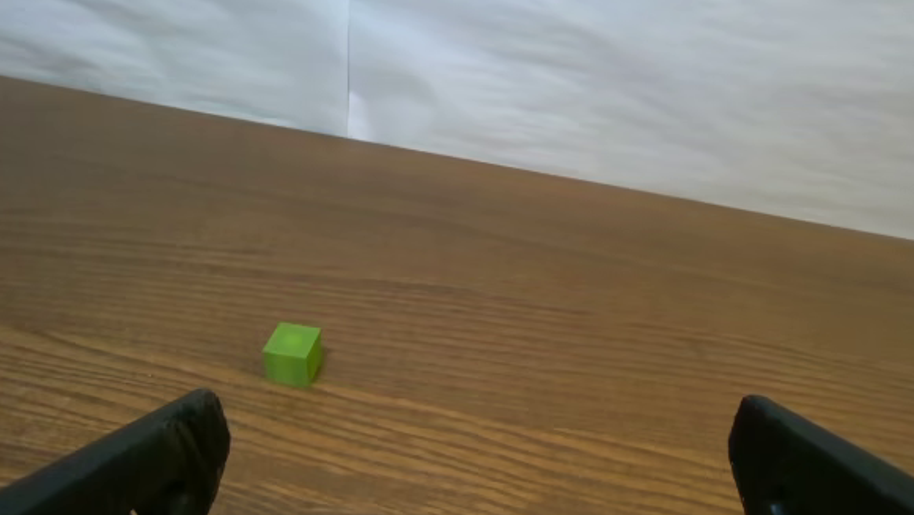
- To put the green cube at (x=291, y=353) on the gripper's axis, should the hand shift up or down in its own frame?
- Down
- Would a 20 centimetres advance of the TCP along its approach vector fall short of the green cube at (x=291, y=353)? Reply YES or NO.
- NO
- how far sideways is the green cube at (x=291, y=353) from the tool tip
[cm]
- Left: 11.2 centimetres
